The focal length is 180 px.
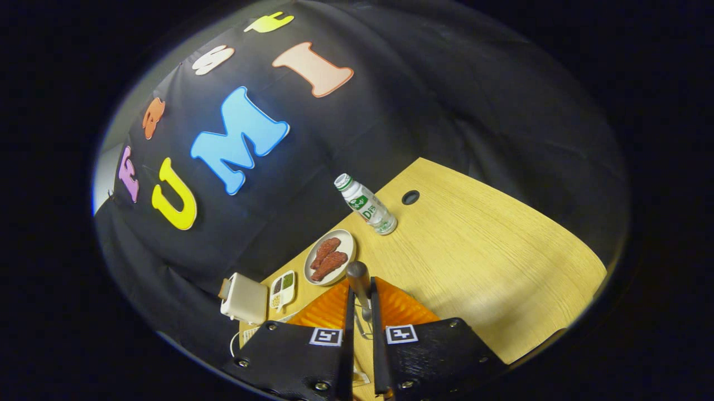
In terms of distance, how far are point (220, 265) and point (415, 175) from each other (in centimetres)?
101.4

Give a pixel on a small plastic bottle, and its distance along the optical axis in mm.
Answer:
[365,205], 419 mm

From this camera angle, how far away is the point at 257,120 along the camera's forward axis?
0.48 meters

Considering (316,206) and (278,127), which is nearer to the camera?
(278,127)

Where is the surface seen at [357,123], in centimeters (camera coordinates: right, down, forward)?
(-1.7, -33.4, 57.5)

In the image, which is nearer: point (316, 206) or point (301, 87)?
point (301, 87)

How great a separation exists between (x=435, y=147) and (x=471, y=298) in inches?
25.27

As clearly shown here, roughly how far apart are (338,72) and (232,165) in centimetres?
53.8

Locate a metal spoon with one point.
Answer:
[358, 274]

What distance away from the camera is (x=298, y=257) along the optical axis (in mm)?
709

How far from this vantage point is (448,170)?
1.707ft

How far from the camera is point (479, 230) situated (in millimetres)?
309

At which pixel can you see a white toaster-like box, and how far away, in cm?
(244,298), 48.9 cm

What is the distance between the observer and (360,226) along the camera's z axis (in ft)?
1.99

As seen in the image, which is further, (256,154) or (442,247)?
(256,154)

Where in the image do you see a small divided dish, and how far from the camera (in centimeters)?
(282, 289), 56.1 centimeters

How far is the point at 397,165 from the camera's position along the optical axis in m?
0.68

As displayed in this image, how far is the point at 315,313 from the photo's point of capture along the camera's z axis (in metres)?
0.09

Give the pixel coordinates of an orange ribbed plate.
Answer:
(403, 307)

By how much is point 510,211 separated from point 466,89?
459 mm

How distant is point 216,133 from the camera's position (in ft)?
1.49

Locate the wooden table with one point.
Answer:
(479, 262)

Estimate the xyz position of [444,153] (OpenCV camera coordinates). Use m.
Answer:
(0.342, -0.259, 0.684)
